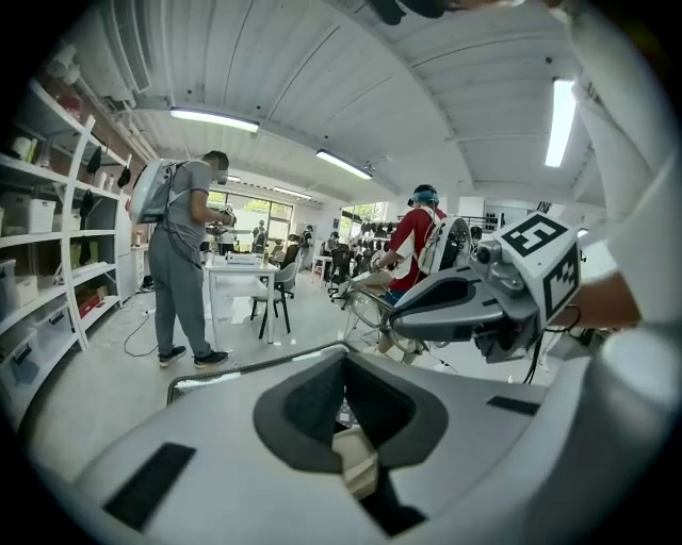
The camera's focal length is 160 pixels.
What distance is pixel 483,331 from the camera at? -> 11.0 cm.
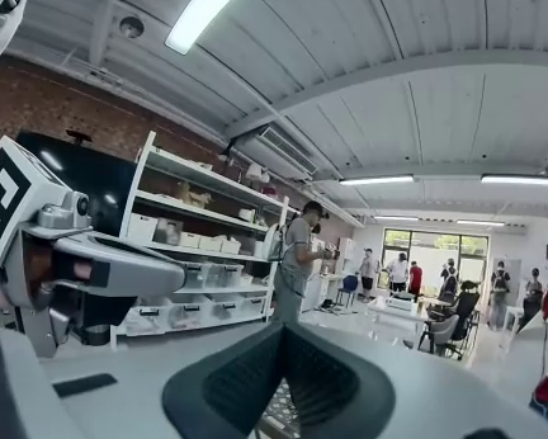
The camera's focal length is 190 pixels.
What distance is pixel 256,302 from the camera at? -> 248.2 cm.
